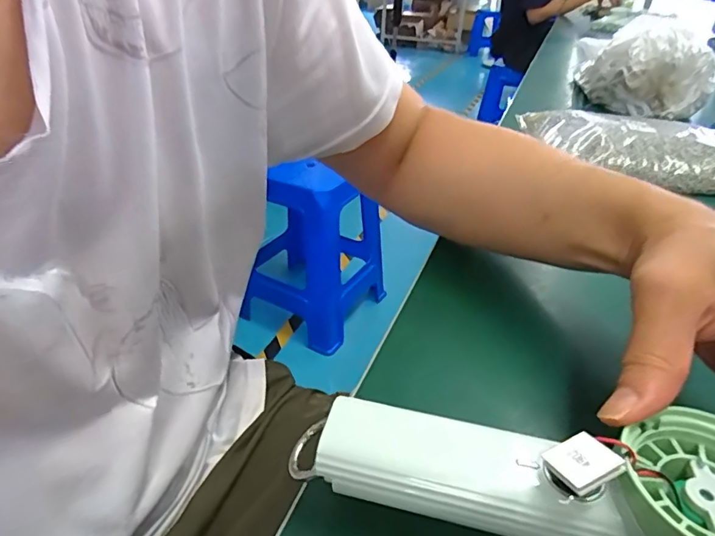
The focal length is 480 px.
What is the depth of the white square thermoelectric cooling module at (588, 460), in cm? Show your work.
Endpoints: (541, 454), (624, 470)
Physical size ≈ 3.0 cm
Apparent size = √((624 − 541)² + (470 − 454)²) = 85 px
Depth = focal length × physical size ÷ apparent size = 480 × 3.0 ÷ 85 = 16.9 cm
